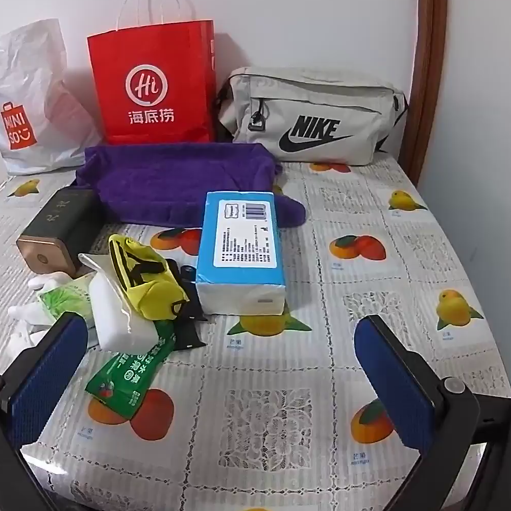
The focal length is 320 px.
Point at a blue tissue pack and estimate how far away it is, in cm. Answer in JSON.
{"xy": [239, 280], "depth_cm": 30.0}
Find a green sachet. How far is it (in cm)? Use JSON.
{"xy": [122, 381], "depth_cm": 26.6}
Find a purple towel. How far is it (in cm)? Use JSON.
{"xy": [156, 185], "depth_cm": 54.2}
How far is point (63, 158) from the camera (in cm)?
59.0
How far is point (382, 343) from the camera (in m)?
0.086
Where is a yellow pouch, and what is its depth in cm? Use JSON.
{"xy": [148, 282], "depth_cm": 28.2}
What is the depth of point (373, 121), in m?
0.542
